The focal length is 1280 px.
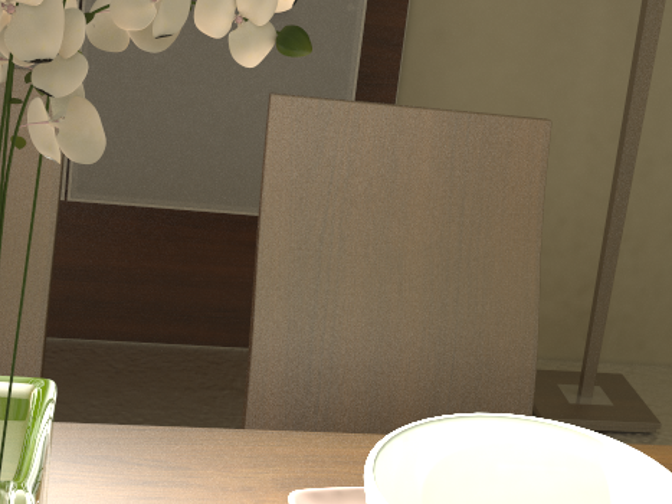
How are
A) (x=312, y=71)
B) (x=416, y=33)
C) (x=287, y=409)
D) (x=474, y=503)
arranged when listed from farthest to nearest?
1. (x=416, y=33)
2. (x=312, y=71)
3. (x=287, y=409)
4. (x=474, y=503)

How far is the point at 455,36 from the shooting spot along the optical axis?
329 cm

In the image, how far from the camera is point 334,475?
3.65 feet

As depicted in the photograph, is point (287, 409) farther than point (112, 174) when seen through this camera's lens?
No

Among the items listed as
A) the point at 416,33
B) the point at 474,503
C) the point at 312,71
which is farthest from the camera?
the point at 416,33

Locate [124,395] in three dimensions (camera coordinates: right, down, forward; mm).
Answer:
(-491, 333, 3114)

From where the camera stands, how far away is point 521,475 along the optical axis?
0.99 m

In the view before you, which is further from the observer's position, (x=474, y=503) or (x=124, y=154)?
(x=124, y=154)

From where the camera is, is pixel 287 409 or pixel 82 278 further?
pixel 82 278

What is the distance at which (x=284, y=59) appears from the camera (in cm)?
288

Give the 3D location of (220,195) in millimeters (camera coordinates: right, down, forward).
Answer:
(-260, -131, 2965)

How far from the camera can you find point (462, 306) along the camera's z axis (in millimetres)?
1572

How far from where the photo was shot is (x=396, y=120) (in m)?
1.55

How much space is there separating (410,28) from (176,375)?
105 centimetres

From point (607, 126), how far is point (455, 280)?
1.97 metres

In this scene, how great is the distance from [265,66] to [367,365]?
1454 millimetres

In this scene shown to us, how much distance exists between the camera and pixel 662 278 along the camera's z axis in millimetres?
3574

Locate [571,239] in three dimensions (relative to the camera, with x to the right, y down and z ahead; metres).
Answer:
(0.65, -0.03, 3.51)

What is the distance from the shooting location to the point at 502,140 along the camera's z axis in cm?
158

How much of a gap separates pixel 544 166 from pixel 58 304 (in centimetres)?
203

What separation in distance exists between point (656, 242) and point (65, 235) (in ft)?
5.22

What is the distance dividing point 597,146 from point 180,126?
3.88 ft

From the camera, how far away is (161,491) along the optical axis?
1.06 m
